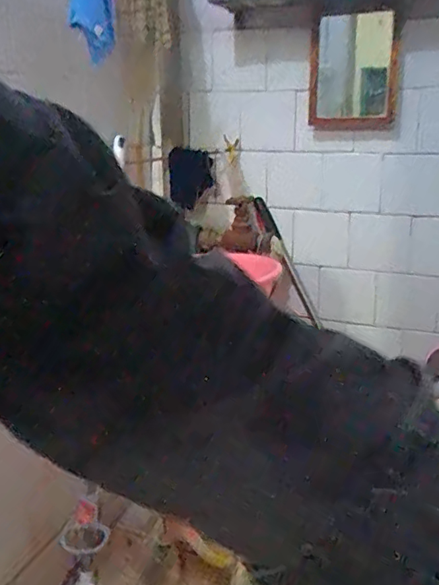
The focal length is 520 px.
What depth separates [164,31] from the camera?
1.238 m

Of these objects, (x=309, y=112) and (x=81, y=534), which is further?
(x=309, y=112)

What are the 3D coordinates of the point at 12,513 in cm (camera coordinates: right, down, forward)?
(-45.3, 48.2, 117.9)

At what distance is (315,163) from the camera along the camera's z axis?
1370 millimetres

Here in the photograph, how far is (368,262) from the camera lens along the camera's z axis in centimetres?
155.8

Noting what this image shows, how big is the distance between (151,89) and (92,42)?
0.303 metres

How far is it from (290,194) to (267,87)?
0.312m

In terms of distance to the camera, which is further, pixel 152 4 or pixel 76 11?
pixel 152 4

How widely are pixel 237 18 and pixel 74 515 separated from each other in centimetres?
130.4

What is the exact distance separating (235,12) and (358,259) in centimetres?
79.1

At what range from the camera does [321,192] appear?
4.707 ft

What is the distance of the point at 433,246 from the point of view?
1351mm

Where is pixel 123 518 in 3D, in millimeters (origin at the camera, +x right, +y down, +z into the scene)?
(-206, 486, 1159)

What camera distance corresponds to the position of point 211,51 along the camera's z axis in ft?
4.888

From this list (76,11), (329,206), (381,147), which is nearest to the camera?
(76,11)

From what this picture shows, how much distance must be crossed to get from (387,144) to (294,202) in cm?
30.1

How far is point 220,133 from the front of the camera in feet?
4.972

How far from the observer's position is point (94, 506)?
116.8cm

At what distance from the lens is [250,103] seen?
1.458m

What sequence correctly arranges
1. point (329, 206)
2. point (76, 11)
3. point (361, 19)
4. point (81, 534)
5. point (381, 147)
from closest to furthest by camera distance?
point (76, 11) < point (81, 534) < point (381, 147) < point (329, 206) < point (361, 19)

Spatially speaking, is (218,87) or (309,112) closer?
(309,112)

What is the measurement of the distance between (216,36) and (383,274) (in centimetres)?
83.4

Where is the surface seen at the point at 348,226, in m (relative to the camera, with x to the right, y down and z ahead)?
(0.377, -0.195, 1.491)
